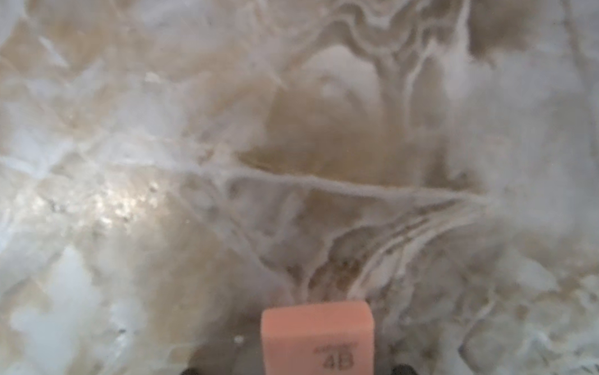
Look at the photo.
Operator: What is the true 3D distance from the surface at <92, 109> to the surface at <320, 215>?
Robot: 5 cm
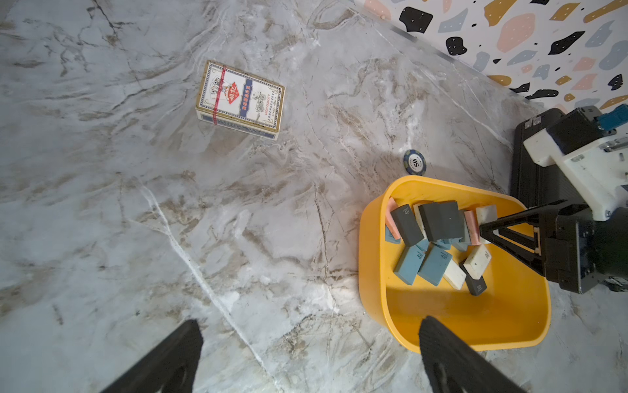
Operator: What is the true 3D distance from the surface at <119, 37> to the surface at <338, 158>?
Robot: 27 cm
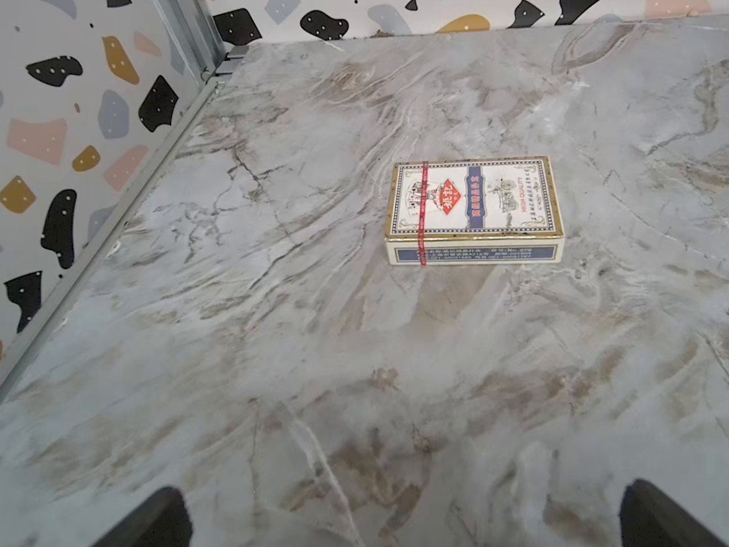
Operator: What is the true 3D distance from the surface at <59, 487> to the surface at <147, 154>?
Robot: 31 cm
